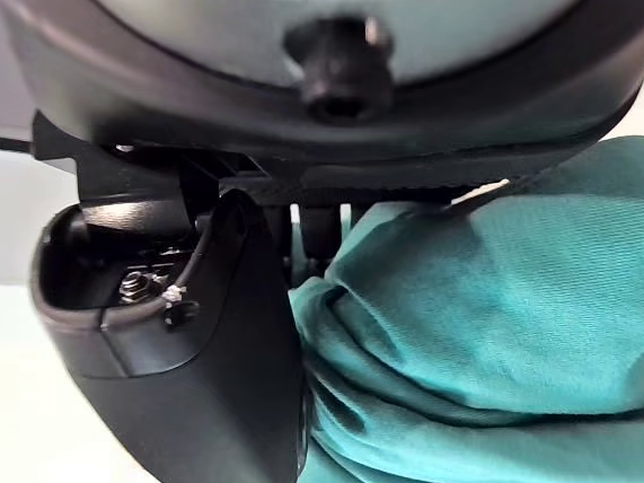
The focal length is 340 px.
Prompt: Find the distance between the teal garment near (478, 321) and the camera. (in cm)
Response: 7.5 centimeters

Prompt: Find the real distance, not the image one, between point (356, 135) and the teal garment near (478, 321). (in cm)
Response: 5.0 centimeters

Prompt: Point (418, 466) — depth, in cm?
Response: 8.3 centimeters

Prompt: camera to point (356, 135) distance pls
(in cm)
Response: 5.1 centimeters

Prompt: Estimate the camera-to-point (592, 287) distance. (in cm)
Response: 6.6 centimeters

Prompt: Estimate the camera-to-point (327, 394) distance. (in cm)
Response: 8.9 centimeters

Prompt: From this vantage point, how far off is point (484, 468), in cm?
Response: 7.8 centimeters

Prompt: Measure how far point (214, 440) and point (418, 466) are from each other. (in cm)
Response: 5.2 centimeters

